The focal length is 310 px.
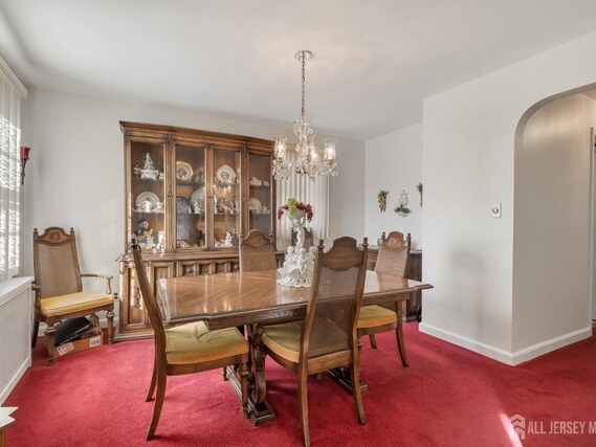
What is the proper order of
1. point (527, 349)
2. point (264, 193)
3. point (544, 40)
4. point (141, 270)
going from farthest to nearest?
point (264, 193) > point (527, 349) > point (544, 40) > point (141, 270)

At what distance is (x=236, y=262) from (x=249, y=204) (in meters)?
0.77

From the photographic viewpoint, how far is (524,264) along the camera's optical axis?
2.78 metres

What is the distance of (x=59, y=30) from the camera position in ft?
6.81

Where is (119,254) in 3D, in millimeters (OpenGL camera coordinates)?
(-2009, -352, -3402)

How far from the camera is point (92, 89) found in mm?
3066

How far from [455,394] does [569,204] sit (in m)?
2.29

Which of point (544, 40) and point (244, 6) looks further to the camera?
point (544, 40)

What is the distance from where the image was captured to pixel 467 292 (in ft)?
9.97

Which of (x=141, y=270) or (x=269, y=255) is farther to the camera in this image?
(x=269, y=255)

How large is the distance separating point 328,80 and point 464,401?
277 cm

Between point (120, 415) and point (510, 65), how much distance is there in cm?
395

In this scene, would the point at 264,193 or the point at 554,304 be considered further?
the point at 264,193

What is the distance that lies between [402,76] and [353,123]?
53.8 inches

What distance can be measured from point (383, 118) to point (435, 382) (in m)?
3.06

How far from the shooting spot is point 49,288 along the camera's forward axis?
2.90 metres

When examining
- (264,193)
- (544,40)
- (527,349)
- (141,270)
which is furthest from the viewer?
(264,193)

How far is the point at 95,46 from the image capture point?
228 cm

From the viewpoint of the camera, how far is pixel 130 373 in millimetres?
2440

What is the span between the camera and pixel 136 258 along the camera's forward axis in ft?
5.43

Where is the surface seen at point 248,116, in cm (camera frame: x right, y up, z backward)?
(-64, 137, -395)

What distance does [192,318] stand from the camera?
151 cm

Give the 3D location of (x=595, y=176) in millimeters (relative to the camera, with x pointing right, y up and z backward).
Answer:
(3372, 537, -3681)
